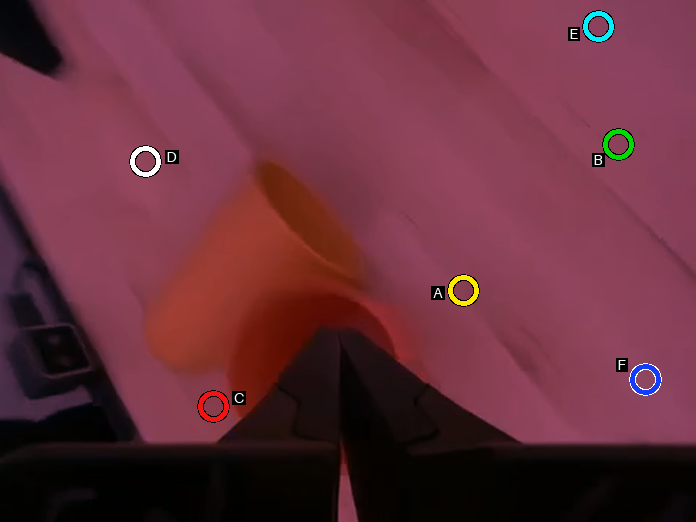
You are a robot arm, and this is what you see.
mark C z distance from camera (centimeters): 32
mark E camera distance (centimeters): 27
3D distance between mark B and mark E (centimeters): 7
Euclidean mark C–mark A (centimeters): 18
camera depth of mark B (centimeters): 26
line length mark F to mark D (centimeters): 34
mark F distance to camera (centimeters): 25
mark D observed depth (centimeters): 34
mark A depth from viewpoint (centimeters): 28
